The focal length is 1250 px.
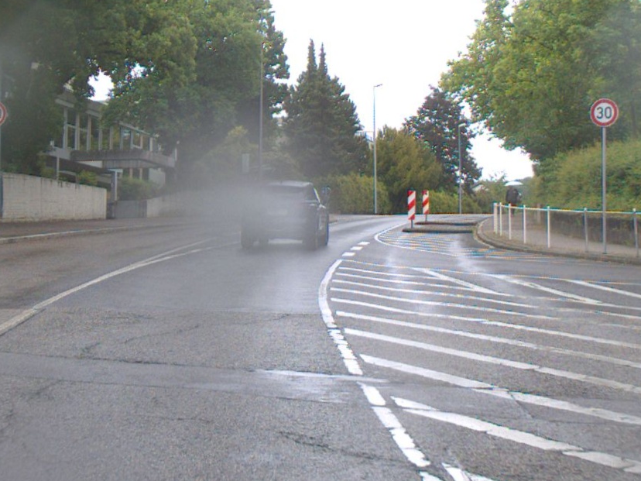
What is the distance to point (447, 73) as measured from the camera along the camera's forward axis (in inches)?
3149

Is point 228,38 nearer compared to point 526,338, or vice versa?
point 526,338

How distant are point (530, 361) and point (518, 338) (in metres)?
1.66

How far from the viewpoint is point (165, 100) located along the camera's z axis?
195 ft

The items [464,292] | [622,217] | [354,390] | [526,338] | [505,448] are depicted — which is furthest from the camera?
[622,217]

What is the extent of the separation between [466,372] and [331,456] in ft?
11.4

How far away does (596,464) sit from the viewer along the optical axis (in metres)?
6.82

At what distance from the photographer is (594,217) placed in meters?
34.3

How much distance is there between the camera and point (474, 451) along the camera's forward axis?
22.8ft

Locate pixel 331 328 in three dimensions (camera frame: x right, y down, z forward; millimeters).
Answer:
(107, 825, 12583)

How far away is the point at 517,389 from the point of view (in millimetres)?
9227

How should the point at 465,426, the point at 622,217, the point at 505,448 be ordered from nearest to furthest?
1. the point at 505,448
2. the point at 465,426
3. the point at 622,217

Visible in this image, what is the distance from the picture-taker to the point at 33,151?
144 feet

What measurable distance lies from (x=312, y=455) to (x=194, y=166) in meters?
61.8

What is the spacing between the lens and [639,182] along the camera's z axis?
33.6 m

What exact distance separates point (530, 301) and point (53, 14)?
66.9ft

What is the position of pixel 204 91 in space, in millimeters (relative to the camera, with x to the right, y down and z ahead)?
(-5606, -6899, 60352)

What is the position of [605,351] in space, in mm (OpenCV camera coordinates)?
(2471, 911, 11333)

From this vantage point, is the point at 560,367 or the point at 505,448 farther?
the point at 560,367

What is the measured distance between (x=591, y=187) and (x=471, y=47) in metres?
43.2

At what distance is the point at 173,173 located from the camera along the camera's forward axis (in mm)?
64483

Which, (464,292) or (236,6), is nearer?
(464,292)

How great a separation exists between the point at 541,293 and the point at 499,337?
5.93 meters
